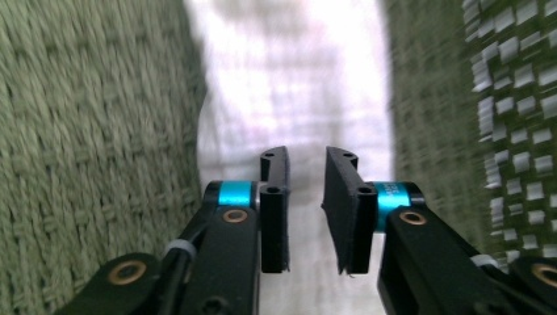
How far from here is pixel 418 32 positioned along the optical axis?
0.449 ft

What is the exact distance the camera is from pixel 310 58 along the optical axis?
0.128 meters

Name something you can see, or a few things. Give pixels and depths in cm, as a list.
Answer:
- basket wall (92, 131): 11.1 cm
- cloth (296, 85): 12.8 cm

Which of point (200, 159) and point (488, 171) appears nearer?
point (200, 159)

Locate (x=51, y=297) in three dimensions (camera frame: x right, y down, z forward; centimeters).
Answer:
(-8.8, 5.5, 11.0)

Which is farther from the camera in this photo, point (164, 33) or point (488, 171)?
point (488, 171)

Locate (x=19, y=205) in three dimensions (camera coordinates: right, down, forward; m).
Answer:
(-0.098, 0.018, 0.107)

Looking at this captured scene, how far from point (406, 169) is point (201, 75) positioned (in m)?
0.105

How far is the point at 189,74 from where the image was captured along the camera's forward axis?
117 millimetres

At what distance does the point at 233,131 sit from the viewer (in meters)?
0.122

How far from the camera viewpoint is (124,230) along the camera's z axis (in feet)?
0.378

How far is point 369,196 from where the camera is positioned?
0.246ft

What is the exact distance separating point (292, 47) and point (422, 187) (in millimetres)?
93

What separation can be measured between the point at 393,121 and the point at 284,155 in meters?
0.069

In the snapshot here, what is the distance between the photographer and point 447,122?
14.2 centimetres

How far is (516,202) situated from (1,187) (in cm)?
22.0

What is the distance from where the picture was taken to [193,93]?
118 mm
